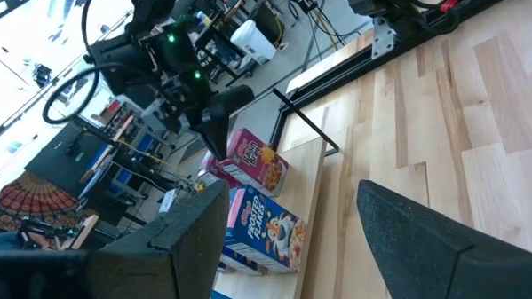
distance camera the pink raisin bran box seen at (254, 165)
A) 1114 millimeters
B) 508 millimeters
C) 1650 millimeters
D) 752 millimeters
B)
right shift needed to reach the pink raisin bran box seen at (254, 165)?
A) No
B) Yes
A)
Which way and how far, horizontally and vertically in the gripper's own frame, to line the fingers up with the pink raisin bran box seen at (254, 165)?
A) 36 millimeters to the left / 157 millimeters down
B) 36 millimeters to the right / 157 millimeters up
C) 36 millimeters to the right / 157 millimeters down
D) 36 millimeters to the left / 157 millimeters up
A)
